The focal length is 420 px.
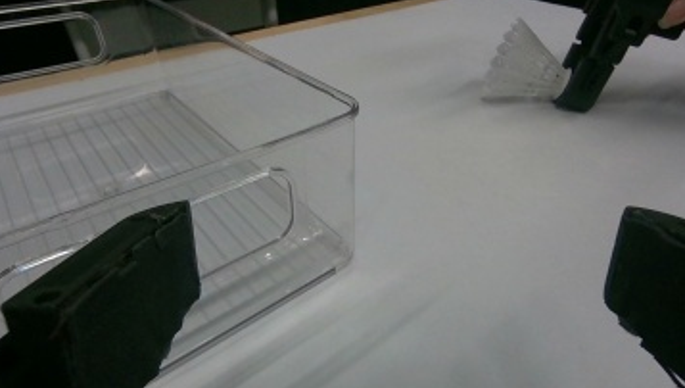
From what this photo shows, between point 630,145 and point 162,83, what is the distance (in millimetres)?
367

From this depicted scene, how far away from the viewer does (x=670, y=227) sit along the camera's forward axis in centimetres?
7.0

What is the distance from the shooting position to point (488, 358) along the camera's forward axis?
0.157 metres

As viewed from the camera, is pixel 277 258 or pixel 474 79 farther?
pixel 474 79

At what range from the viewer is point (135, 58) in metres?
0.347

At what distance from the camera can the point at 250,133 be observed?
9.76 inches

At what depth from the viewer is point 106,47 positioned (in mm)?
324

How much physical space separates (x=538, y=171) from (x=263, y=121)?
0.558ft

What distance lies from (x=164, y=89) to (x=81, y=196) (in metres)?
0.144

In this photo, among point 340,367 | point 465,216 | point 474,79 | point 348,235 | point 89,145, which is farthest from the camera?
point 474,79

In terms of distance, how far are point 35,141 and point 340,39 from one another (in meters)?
0.304

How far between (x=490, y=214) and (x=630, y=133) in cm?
15.8

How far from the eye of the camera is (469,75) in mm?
382

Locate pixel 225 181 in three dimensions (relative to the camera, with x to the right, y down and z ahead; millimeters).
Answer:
(-36, -4, 130)

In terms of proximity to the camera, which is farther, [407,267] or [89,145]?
[89,145]

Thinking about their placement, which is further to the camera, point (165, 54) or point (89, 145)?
point (165, 54)

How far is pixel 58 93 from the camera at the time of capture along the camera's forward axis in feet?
1.172

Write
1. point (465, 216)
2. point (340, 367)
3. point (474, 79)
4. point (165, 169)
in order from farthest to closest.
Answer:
point (474, 79), point (165, 169), point (465, 216), point (340, 367)

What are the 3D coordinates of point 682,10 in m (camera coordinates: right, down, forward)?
(0.228, -0.123, 0.270)

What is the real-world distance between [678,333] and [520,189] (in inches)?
7.22

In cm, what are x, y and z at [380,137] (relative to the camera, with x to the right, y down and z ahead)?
(2.7, -3.9, 29.3)

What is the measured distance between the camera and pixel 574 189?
0.242 meters

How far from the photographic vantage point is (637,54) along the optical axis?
1.404 feet
